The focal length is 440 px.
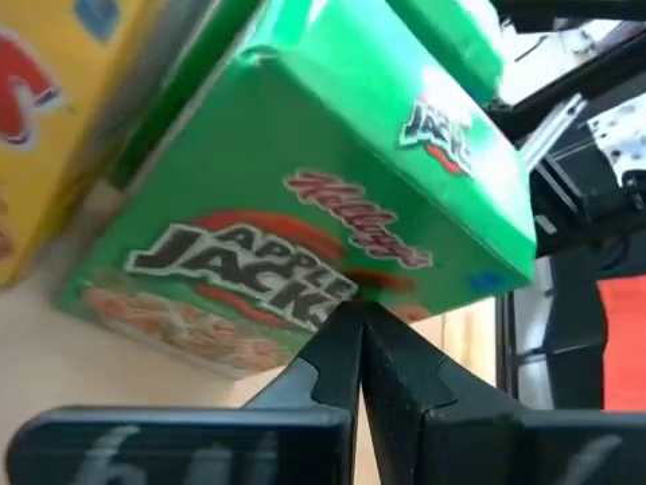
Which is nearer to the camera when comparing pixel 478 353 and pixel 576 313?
pixel 478 353

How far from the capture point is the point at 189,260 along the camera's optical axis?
0.107 metres

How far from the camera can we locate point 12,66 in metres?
0.072

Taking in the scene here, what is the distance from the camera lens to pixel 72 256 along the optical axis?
151mm

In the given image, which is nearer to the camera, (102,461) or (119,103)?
(102,461)

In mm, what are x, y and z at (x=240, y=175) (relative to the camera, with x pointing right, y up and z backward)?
(-15, 12, -80)

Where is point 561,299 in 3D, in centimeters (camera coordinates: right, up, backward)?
(133.4, -31.9, -241.6)

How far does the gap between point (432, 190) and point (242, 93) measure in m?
0.037

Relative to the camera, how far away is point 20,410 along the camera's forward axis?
12.6cm

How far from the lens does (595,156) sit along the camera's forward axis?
9.610 feet

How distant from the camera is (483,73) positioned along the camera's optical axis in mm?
120

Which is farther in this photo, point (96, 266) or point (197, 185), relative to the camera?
point (96, 266)

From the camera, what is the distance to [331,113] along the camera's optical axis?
67 mm

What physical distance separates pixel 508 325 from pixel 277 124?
250.0cm

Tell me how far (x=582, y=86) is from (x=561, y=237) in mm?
258

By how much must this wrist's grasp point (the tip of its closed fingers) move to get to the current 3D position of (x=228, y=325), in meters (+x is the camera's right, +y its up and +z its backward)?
(-0.040, -0.006, -0.027)

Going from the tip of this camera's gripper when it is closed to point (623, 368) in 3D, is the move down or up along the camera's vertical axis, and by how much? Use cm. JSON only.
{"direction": "down", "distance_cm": 53.6}

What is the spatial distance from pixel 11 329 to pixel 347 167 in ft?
0.394

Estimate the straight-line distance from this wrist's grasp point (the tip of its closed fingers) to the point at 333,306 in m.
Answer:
0.011

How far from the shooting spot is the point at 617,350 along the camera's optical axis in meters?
1.956

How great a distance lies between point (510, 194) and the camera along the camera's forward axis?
0.100 metres

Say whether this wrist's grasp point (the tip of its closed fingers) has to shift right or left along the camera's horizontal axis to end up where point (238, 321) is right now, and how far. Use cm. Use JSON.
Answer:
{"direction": "left", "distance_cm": 3.6}

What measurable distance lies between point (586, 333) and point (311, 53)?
2.547 metres

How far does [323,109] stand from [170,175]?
0.034 meters

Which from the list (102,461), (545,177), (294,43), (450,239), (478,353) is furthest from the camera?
(545,177)

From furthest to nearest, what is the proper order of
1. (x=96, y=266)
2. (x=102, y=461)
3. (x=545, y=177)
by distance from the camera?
(x=545, y=177) > (x=96, y=266) > (x=102, y=461)

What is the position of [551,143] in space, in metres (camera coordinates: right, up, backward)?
(0.278, 0.121, -0.529)
